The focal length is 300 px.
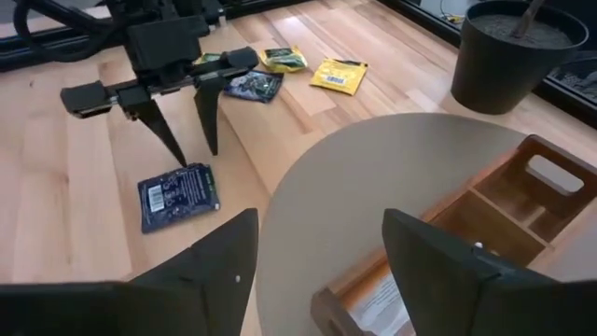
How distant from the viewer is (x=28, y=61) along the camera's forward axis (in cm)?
46.3

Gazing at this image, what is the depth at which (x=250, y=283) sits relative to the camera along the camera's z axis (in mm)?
92

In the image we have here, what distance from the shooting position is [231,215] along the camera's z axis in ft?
0.966

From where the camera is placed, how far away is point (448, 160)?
0.336 m

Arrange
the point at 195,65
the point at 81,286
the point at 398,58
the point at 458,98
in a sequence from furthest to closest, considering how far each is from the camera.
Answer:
the point at 398,58, the point at 458,98, the point at 195,65, the point at 81,286

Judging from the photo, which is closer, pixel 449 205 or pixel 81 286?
pixel 81 286

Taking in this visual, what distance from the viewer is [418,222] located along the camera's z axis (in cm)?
9.2

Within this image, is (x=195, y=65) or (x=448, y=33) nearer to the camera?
(x=195, y=65)

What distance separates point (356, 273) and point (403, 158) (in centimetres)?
17.3

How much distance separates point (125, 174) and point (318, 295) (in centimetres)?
25.1

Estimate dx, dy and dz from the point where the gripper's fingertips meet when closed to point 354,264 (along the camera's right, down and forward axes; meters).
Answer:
(0.040, 0.064, 0.152)

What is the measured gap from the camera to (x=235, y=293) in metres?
0.076

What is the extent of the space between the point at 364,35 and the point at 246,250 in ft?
1.703

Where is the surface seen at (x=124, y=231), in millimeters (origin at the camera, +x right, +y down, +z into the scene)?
(-162, 58, 284)

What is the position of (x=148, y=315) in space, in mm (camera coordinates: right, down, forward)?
(-19, 19, 39)

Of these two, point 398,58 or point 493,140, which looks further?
point 398,58

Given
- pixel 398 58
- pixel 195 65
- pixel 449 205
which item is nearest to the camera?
pixel 449 205

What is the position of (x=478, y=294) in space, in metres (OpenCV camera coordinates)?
(0.037, 0.025, 0.061)

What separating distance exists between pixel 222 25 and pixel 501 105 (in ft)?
1.506

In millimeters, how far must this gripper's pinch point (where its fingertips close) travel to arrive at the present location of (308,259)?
168

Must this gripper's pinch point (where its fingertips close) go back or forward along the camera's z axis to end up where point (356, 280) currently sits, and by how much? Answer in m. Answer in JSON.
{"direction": "forward", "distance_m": 0.103}

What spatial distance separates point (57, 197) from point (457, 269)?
1.223ft

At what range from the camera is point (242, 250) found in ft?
0.268

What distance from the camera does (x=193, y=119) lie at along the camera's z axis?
384 mm

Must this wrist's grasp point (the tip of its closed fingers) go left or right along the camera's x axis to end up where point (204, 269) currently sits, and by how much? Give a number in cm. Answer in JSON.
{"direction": "left", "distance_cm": 2.9}

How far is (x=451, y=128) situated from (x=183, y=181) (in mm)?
318

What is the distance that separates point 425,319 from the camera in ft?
0.263
